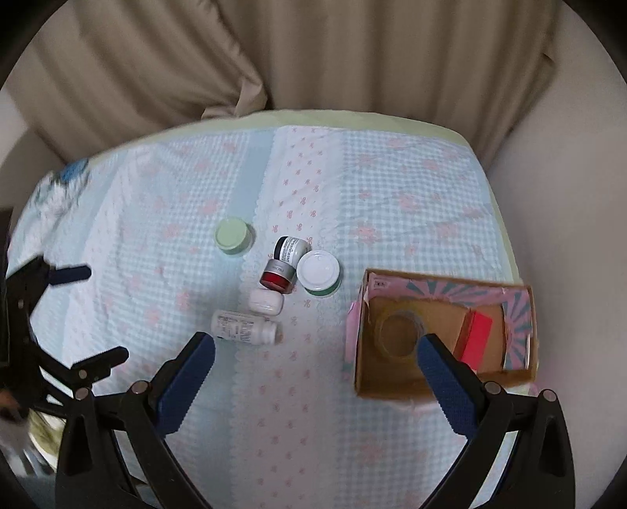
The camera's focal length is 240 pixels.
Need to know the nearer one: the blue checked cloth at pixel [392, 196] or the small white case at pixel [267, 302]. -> It's the small white case.
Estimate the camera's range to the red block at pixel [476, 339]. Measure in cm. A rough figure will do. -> It's 31 cm away.
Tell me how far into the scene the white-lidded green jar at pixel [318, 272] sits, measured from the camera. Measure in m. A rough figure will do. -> Around 0.37 m.
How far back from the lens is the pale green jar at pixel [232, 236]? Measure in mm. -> Somewhere near 407 mm.
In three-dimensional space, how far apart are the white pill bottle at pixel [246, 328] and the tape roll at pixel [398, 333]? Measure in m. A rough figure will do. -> Around 0.24 m.
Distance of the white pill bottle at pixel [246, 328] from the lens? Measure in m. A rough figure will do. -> 0.35 m from the camera.
